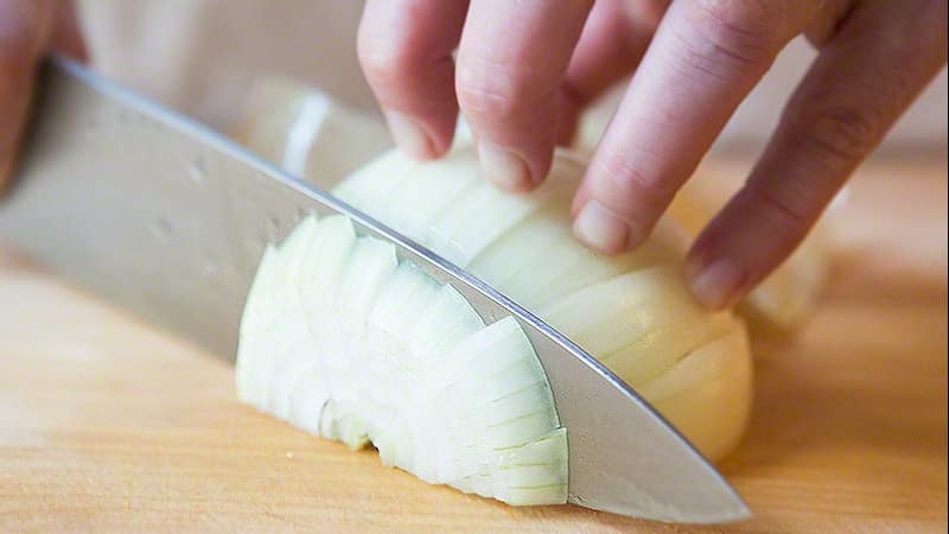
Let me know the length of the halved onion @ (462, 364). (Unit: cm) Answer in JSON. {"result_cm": 9.0}
